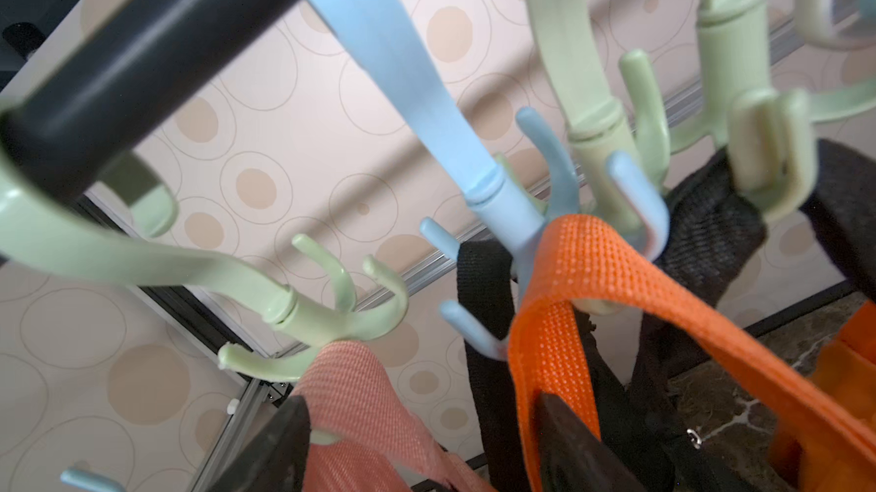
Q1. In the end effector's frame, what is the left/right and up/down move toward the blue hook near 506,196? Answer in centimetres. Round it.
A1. Right 2 cm, up 5 cm

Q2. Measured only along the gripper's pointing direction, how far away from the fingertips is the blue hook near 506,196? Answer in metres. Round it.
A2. About 0.02 m

